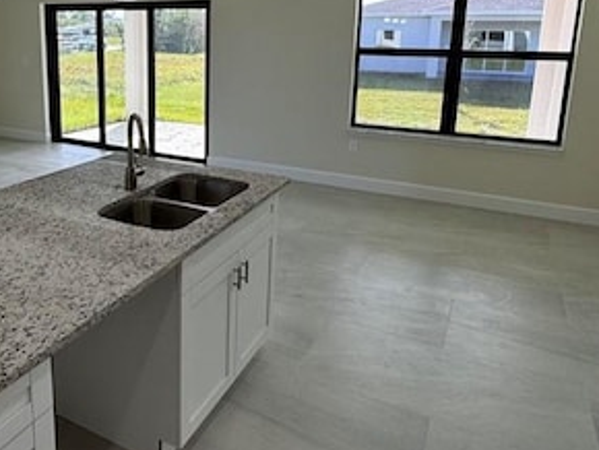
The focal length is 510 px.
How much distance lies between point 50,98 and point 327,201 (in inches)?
165

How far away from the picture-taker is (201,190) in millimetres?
2491

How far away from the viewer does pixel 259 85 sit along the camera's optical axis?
5481mm

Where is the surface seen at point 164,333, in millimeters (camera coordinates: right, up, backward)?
(-489, -370, -1828)

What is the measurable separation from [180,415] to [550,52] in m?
4.32

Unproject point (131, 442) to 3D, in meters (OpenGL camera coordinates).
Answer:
(-0.68, -0.83, -2.08)

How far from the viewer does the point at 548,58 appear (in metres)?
4.73

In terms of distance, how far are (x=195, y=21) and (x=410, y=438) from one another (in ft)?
15.5

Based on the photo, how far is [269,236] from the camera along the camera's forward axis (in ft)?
8.14

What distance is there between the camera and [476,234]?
4643mm

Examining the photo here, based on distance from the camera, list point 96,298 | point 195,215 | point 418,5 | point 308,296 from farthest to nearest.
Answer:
1. point 418,5
2. point 308,296
3. point 195,215
4. point 96,298

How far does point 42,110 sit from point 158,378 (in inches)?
232

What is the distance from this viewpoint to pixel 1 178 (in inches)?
195

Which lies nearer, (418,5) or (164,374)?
(164,374)

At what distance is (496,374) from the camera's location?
290 cm

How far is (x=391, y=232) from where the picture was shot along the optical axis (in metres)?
4.53

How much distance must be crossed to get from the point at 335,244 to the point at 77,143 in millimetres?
4236

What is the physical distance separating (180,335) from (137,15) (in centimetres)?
519

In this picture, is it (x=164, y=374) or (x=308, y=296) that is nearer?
(x=164, y=374)

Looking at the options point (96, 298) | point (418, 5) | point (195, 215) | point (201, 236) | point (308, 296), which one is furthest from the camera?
point (418, 5)

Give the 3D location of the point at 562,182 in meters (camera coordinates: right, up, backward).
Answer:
(2.16, 0.43, -5.01)

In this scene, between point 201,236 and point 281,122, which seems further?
point 281,122

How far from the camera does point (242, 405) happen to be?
245 cm
